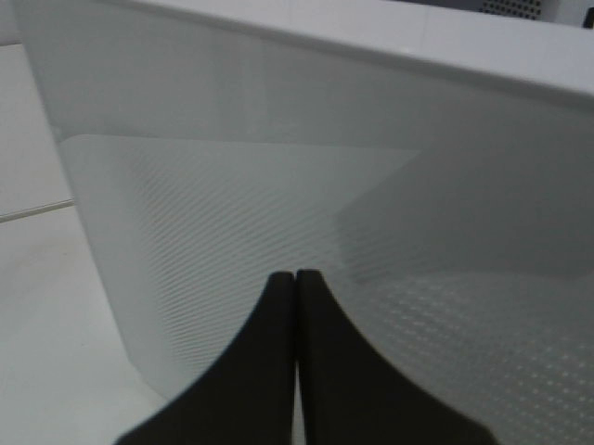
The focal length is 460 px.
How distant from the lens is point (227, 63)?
0.124 m

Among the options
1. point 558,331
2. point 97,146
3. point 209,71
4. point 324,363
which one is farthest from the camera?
point 97,146

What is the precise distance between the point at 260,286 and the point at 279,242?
2.7 cm

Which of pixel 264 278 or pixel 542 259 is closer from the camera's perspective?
pixel 542 259

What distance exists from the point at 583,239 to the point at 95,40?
6.01 inches

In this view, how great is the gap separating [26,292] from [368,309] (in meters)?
0.347

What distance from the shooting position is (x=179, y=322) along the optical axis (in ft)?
0.742

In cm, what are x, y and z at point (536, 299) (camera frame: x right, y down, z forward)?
(5.2, 2.1, 10.0)

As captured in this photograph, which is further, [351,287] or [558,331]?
[351,287]

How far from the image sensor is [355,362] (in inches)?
3.03

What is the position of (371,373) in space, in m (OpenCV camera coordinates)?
(0.012, 0.027, 0.074)

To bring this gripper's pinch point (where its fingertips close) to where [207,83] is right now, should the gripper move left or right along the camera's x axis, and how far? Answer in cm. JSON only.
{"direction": "left", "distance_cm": 2.5}

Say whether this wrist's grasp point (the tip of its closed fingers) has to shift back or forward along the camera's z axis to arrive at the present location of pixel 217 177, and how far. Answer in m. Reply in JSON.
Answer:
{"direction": "forward", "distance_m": 0.029}

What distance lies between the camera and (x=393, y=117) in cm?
10.1

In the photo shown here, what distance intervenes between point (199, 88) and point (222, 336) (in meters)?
0.116

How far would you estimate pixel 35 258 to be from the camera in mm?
414

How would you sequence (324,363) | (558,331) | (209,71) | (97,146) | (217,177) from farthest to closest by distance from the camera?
(97,146) > (217,177) > (209,71) > (558,331) > (324,363)

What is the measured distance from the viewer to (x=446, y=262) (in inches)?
4.32

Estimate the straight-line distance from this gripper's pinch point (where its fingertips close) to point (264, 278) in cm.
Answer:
4.1

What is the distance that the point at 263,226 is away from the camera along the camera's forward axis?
0.147 metres

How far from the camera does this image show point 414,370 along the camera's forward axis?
135 millimetres

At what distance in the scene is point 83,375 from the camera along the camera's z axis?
0.316 meters

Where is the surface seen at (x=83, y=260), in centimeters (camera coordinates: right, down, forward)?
(-18.8, 5.1, 41.0)

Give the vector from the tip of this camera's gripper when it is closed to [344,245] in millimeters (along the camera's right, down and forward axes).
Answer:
(14, -20, 7)

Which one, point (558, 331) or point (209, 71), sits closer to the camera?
point (558, 331)

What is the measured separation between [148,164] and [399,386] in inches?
5.22
